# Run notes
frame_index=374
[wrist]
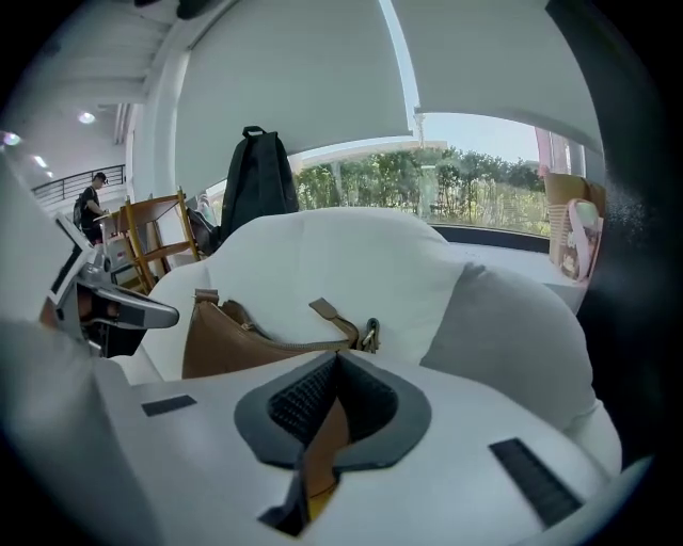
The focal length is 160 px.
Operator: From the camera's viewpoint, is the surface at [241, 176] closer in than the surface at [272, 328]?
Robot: no
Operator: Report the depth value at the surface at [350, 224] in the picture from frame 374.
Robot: approximately 22.6 centimetres
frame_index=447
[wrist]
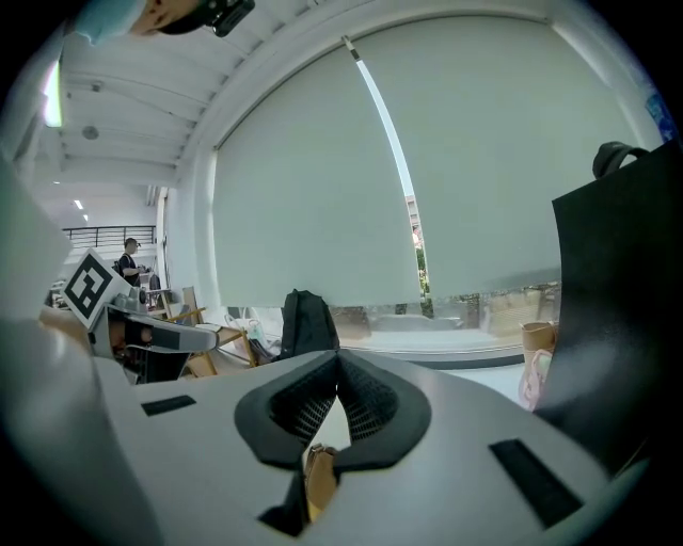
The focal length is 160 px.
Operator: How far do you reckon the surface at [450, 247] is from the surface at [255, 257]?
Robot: approximately 116.4 centimetres
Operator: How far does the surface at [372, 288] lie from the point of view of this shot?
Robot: approximately 74.3 centimetres
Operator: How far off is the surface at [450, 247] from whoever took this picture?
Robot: approximately 54.1 centimetres
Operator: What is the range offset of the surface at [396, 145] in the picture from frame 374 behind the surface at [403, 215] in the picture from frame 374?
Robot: approximately 28.5 centimetres
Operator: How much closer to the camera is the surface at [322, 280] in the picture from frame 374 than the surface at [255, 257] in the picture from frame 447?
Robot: 85.6 centimetres
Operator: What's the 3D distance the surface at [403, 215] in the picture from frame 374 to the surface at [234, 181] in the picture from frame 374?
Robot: approximately 64.3 centimetres
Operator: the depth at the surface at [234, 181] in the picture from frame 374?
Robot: approximately 51.5 centimetres
